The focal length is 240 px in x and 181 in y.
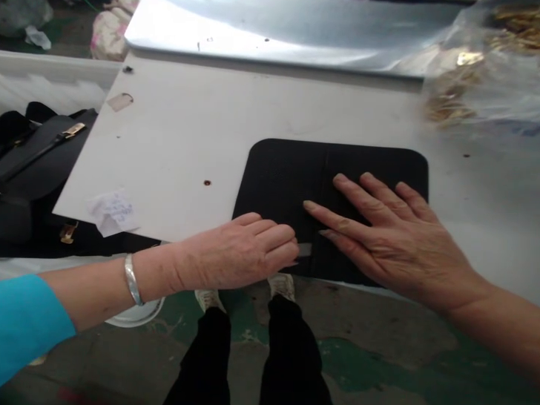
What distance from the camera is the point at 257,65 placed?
0.300 metres

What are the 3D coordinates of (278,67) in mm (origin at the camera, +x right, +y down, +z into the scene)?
(7, -222, 304)

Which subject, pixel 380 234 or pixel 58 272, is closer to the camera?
pixel 58 272

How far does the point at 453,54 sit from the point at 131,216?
427 millimetres

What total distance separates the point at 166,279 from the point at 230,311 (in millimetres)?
959

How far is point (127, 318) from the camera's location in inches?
10.85

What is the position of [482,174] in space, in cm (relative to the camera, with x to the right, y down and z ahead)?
(21.3, -4.0, 32.5)

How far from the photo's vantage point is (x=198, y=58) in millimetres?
293

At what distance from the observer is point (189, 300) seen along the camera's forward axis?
0.957 m

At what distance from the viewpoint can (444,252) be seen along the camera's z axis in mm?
257

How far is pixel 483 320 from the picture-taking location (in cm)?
22.8

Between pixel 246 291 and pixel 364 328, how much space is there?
1.543 ft

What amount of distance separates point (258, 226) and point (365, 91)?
0.809 ft

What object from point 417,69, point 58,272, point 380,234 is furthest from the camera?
point 417,69

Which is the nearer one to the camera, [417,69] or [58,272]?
[58,272]

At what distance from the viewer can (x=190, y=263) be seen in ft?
0.671

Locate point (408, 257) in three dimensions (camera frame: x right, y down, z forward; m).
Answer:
(0.110, 0.062, 0.244)

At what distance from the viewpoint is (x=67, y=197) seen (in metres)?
0.235

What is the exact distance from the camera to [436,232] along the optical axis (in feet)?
0.870

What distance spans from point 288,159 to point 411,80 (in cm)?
18.0

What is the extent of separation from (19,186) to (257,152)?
406mm

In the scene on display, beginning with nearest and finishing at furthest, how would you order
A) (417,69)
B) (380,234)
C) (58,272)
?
(58,272) < (380,234) < (417,69)
